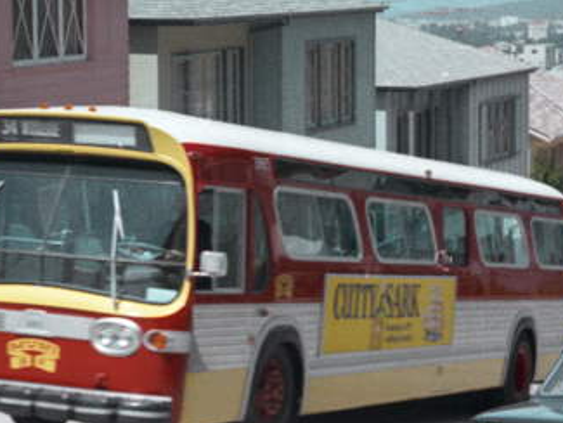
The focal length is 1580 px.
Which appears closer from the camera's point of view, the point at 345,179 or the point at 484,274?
the point at 345,179

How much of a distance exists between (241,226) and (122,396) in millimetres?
1827

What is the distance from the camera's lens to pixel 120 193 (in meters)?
12.6

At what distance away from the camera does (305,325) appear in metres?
14.1

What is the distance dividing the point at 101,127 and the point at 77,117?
0.22 metres

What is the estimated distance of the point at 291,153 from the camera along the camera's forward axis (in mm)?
14013

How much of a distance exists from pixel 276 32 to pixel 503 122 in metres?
13.9

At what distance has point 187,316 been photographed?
40.5ft

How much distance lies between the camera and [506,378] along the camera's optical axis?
1918 cm

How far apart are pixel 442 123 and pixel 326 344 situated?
92.4ft

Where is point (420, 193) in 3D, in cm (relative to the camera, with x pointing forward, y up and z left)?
(1664, 19, -146)

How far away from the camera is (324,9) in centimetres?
3379

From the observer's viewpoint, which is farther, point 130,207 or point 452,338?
point 452,338

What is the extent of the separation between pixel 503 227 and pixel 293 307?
5.74 metres

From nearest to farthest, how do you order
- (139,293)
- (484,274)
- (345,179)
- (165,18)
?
(139,293) < (345,179) < (484,274) < (165,18)

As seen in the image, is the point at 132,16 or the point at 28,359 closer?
the point at 28,359

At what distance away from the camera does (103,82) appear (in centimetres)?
2700

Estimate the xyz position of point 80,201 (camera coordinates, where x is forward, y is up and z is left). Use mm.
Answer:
(12653, 76, 1599)

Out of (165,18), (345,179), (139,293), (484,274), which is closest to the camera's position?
(139,293)

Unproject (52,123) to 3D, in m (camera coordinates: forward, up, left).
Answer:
(12.83, 0.71, 1.84)

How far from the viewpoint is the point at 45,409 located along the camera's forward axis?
12.4 meters

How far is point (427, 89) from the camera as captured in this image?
133 feet

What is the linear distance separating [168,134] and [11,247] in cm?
160
